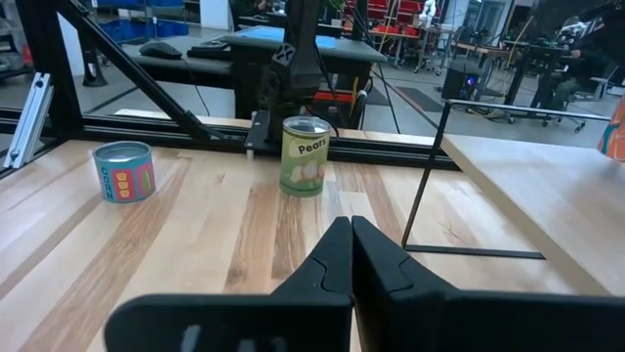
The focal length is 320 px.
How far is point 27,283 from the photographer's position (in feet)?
0.926

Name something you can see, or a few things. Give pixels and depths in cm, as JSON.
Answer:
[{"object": "shelf", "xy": [547, 186], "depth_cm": 23.1}]

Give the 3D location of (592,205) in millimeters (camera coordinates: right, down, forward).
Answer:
(186, 19, 211)

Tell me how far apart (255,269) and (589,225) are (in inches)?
10.88

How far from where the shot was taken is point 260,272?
0.326m

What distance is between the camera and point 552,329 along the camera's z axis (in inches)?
1.41

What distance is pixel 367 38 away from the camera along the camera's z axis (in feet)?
4.146

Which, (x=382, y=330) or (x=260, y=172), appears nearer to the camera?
(x=382, y=330)

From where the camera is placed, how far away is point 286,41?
1.605 ft

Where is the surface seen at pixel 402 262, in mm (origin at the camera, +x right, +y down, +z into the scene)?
(20, 19, 72)

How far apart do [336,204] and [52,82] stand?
486 mm

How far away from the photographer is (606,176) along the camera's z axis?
0.261 metres

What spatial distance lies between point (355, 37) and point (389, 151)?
816 millimetres

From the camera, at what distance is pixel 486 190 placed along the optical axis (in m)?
0.230

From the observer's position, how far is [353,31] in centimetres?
127.5

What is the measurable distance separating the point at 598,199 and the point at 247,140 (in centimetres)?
47.3

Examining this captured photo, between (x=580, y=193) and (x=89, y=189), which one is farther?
(x=89, y=189)

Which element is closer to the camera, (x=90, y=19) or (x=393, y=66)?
(x=90, y=19)
